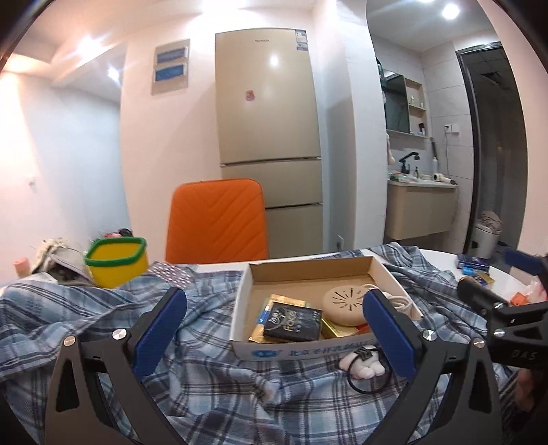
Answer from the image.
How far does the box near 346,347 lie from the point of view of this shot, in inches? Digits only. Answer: 8.0
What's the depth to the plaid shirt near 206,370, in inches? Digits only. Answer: 7.3
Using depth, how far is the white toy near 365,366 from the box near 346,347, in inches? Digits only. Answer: 1.4
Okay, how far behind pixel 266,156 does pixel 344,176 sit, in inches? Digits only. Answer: 12.7
